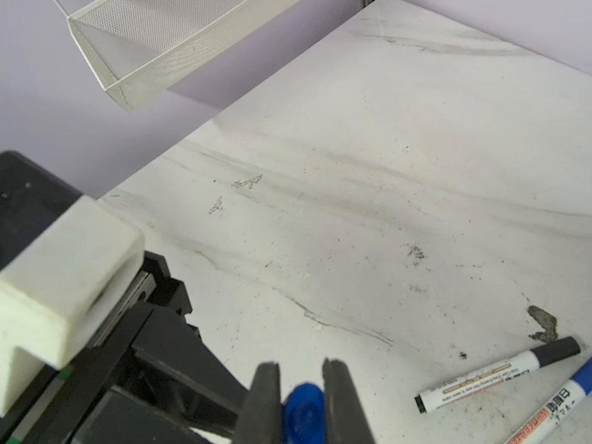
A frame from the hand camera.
Operator: Report the point-to-point distance between the black cap @ (558, 352) and pixel (380, 410). Round it.
Robot: 15 cm
Operator: depth of the black cap @ (558, 352)
Round it.
Robot: 31 cm
Operator: Is it the case that pixel (507, 72) is closer to the camera than pixel (320, 64)? Return a boolean.
Robot: true
Operator: Using depth, how far is pixel (140, 145) from pixel (395, 437)? Round it.
Robot: 56 cm
Operator: How far back from the lens is pixel (163, 37)? Round it.
Robot: 51 cm
Operator: I need to know which is nearer the camera, pixel (380, 410) or pixel (419, 79).
Robot: pixel (380, 410)
